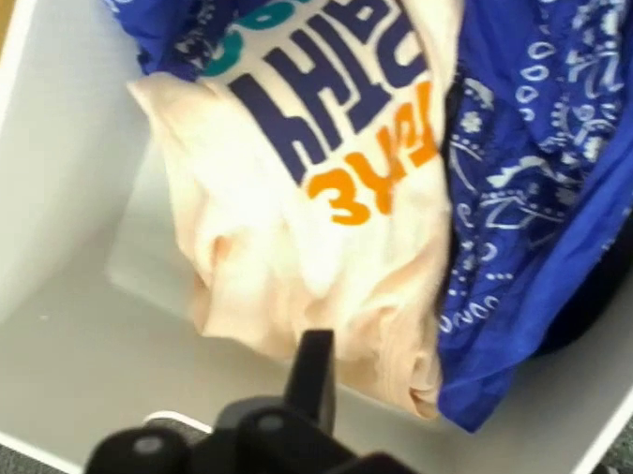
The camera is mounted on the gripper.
> how far away is the beige printed shirt located at (286, 238) from the white plastic storage box located at (43, 200)
The distance is about 4.8 in.
> The beige printed shirt located at (286, 238) is how far from the camera?
It's roughly 12.3 in from the lens.
> Which of the white plastic storage box located at (43, 200) and the blue paisley bandana located at (539, 129) is at the greater distance from the camera?
The white plastic storage box, it's more distant.
> Distance between the blue paisley bandana located at (539, 129) and the spot at pixel (550, 409) please
It's about 5.9 in.
> Distance of the spot at pixel (550, 409) from the lens?
13.2 in from the camera.
> How much distance separates the camera from the spot at pixel (350, 239)?
It's roughly 12.1 in from the lens.
> Please determine how far apart the spot at pixel (446, 378) and the spot at pixel (350, 239) are.
They're about 3.7 in apart.
